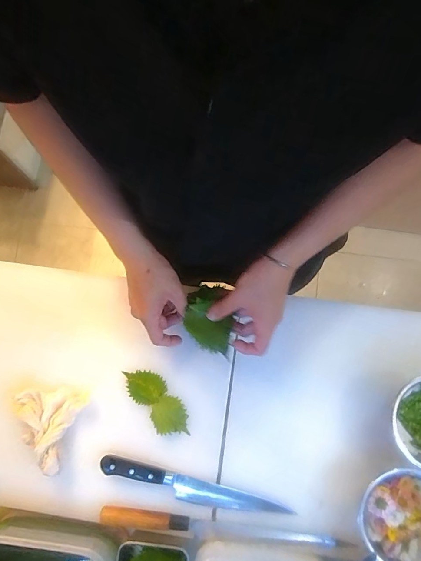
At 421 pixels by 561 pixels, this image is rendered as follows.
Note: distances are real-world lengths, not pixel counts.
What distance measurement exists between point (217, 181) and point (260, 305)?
6.79 inches

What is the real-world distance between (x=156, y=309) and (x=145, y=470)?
0.877 ft

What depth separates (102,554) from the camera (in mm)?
467

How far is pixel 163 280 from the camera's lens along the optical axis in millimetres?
494

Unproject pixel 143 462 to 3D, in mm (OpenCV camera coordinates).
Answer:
(-110, 298, 527)

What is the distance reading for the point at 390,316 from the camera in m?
0.63

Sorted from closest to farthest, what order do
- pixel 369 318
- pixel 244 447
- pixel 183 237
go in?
pixel 183 237
pixel 244 447
pixel 369 318

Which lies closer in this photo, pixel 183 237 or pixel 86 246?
pixel 183 237

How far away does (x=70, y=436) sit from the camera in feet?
1.79

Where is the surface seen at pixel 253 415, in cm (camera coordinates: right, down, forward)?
(7.9, 25.0, 60.5)

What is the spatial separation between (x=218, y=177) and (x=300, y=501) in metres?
0.51

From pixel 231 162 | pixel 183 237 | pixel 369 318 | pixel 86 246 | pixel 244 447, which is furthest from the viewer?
pixel 86 246

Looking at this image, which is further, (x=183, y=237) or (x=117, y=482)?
(x=117, y=482)

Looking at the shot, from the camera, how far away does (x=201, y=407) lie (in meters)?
0.56

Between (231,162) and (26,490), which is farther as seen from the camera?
(26,490)

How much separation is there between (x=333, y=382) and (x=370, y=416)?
8.3 cm

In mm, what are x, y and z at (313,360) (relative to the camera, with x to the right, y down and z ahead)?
(199, 156, 642)

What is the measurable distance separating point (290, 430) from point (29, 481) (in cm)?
45.2

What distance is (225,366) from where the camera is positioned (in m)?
0.58

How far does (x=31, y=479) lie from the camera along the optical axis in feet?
1.74

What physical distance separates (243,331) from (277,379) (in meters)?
0.18

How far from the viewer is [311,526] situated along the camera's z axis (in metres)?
0.50

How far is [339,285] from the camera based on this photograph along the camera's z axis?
5.598 ft
